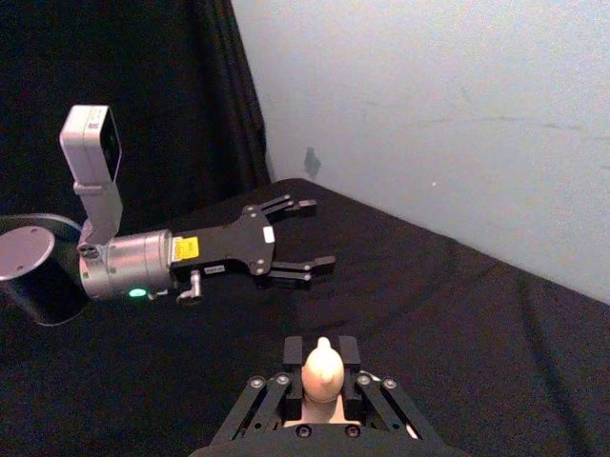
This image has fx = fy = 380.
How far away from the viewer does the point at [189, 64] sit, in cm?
85.9cm
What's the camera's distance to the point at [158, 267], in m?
0.333m
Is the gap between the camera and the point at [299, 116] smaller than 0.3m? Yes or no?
no
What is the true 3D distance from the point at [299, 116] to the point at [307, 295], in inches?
17.5in
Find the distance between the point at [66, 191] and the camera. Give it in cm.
80.4cm
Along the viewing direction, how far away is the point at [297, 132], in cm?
81.6cm
